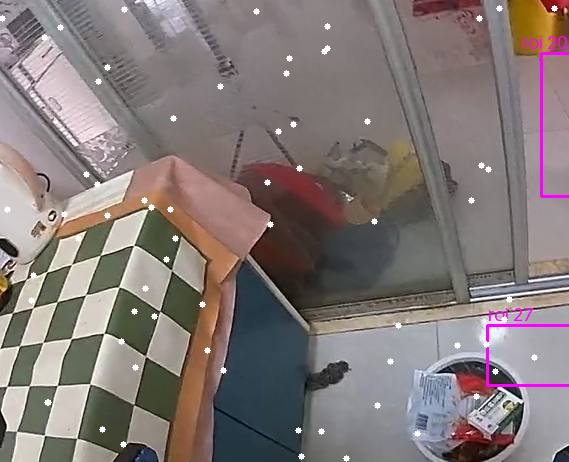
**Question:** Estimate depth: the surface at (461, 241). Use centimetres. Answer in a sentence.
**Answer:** I'd estimate 123.1 cm.

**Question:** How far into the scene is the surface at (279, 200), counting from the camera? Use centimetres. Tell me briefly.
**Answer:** Close to 114.5 cm.

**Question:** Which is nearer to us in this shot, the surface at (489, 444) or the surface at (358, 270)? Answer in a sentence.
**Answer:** The surface at (489, 444) is in front.

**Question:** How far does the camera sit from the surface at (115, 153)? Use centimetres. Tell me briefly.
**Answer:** Close to 105.3 cm.

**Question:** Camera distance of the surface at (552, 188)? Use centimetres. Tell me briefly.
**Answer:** Close to 150.1 cm.

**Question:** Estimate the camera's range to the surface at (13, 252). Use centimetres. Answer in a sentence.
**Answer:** I'd estimate 88.2 cm.

